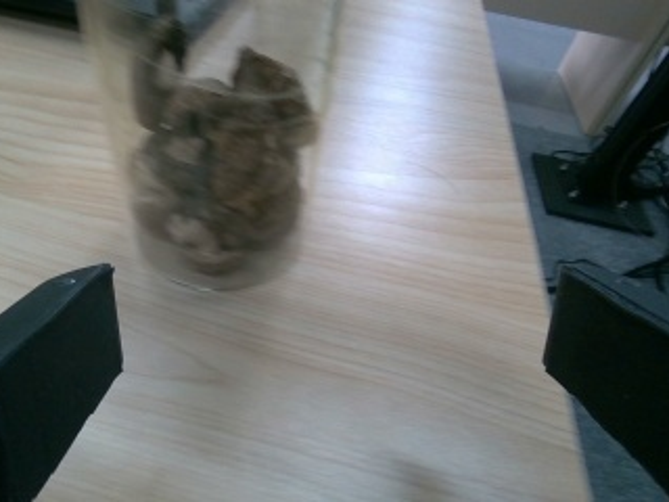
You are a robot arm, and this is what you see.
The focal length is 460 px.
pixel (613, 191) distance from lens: 1356mm.
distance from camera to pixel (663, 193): 1450mm.
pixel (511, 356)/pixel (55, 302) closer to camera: Pixel (55, 302).
